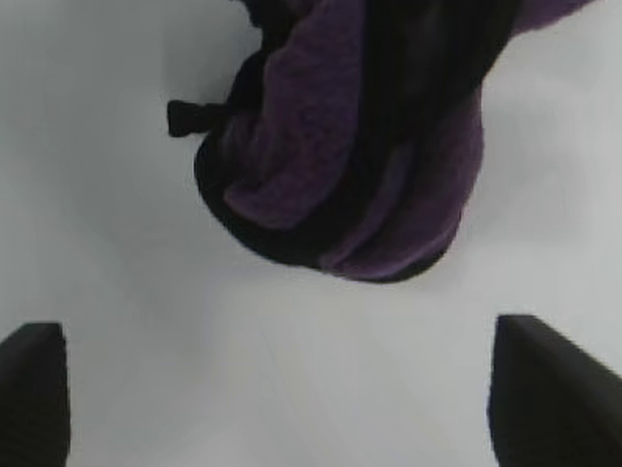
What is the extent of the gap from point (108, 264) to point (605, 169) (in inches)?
5.48

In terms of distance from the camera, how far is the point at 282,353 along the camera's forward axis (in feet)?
0.754

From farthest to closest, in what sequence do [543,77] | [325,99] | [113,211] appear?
[113,211], [543,77], [325,99]

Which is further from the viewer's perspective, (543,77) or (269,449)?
(269,449)

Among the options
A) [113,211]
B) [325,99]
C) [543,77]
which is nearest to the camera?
[325,99]

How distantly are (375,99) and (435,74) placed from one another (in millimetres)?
12

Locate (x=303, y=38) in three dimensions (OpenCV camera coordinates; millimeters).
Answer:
(-1, -39, 156)

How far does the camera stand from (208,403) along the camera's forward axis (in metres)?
0.241

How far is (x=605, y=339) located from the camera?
204 millimetres

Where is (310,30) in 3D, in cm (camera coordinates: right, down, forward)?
(0.0, -4.0, 15.5)

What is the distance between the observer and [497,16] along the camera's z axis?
143 millimetres

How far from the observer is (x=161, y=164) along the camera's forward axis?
0.224 meters

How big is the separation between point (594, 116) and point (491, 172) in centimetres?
2.7

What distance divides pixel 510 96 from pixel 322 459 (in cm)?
11.5

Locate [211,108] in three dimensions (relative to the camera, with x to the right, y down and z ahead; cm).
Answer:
(-2.5, -3.2, 19.9)

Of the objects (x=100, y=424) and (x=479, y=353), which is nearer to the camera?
(x=479, y=353)

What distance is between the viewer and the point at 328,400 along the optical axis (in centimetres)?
23.0

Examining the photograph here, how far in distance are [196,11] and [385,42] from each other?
0.258 feet

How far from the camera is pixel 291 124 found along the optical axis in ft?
0.529

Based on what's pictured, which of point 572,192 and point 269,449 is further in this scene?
point 269,449

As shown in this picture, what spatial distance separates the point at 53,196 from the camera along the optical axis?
0.777 feet

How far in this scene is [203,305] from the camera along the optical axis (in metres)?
0.233

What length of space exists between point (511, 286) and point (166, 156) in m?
0.098
